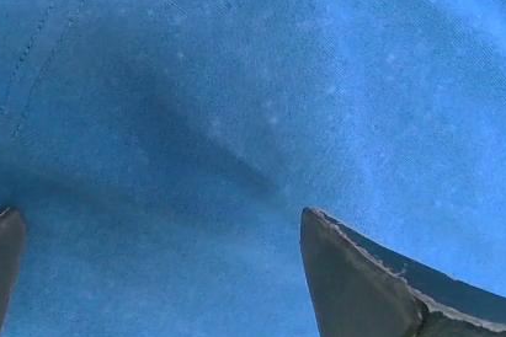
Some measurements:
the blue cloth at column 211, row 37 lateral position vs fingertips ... right: 1.6 cm
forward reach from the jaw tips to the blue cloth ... 3.9 cm
